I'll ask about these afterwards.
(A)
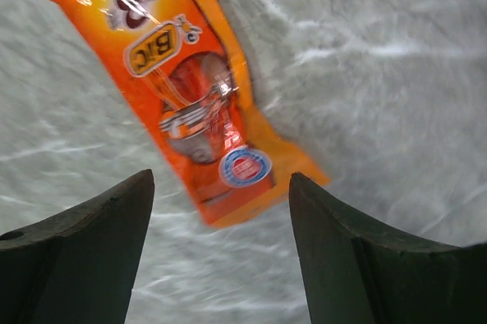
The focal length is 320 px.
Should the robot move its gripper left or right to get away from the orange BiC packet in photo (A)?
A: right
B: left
A
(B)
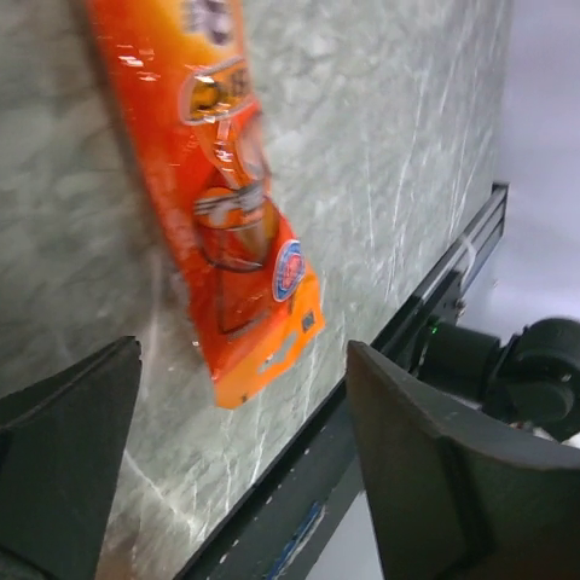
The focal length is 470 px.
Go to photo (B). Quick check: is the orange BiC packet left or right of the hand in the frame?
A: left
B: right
A
